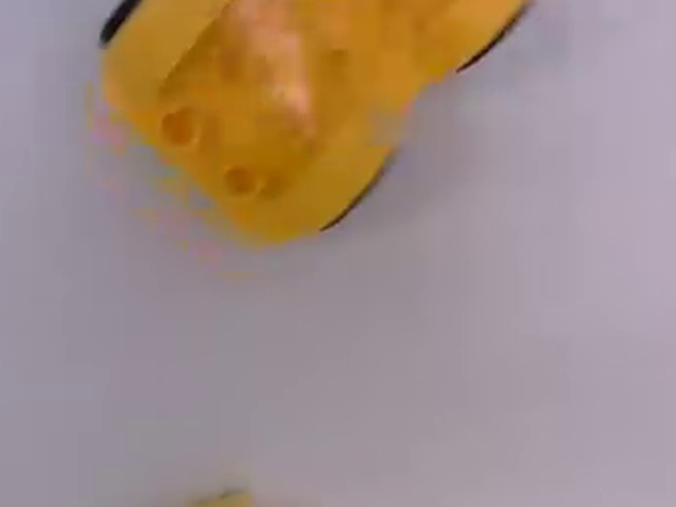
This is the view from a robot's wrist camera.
Prompt: How far does the camera sit from the spot at pixel [466, 420] in inches? A rough figure will do. Leave out the unit.
Response: 9

Prompt: i need the depth for the spot at pixel [545, 362]
Report lengths in inches. A rough figure will do. Leave out the unit.
Response: 9

Prompt: Can you tell how far the spot at pixel [6, 110] is from the camera in inches? A rough figure will do. Leave out the unit.
Response: 7

Prompt: Say the depth of the spot at pixel [591, 130]. Report lengths in inches. A rough figure will do. Leave out the unit.
Response: 8

